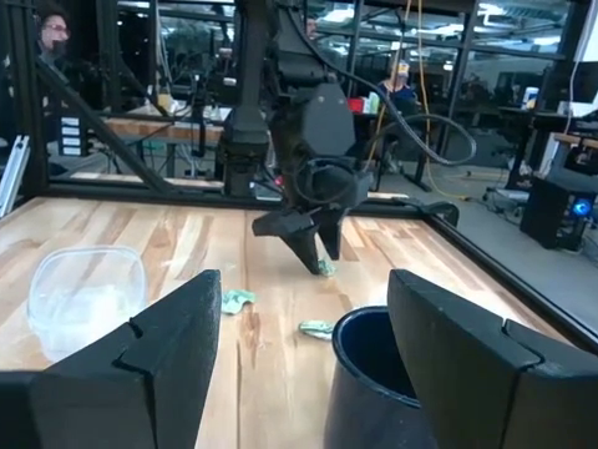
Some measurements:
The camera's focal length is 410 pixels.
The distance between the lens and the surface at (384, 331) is 226 mm.
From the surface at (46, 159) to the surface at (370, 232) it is 570 mm.
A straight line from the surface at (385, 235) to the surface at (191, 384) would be 647 mm long.
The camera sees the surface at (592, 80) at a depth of 3516 mm.
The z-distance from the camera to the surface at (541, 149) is 3872 mm.
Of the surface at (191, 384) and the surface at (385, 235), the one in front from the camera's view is the surface at (191, 384).
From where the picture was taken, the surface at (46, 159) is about 666 mm away.
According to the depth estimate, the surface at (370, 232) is 701 mm from the camera.
